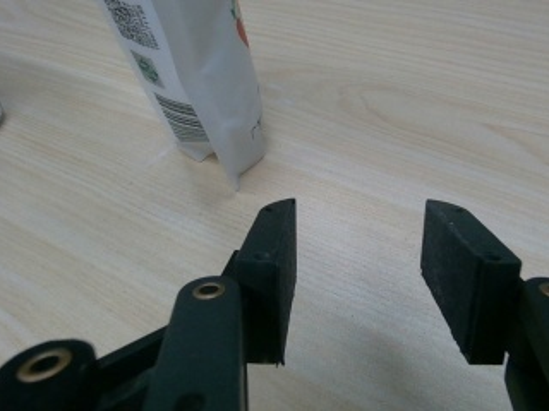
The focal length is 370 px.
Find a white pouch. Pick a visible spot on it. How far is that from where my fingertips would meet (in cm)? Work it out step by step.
Where the fingertips would meet: at (358, 227), depth ≈ 11.2 cm
White pouch: at (193, 77), depth ≈ 12.9 cm
Forward = object depth - fingertip depth = 12.9 - 11.2 = 1.7 cm
Right of the fingertips ≈ -5.6 cm
Down from the fingertips ≈ -5.1 cm
Distance = sqrt(forward^2 + right^2 + down^2) = sqrt(1.7^2 + (-5.6)^2 + (-5.1)^2) = 7.8 cm
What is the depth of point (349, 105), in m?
0.208
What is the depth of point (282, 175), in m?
0.177
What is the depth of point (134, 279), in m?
0.146
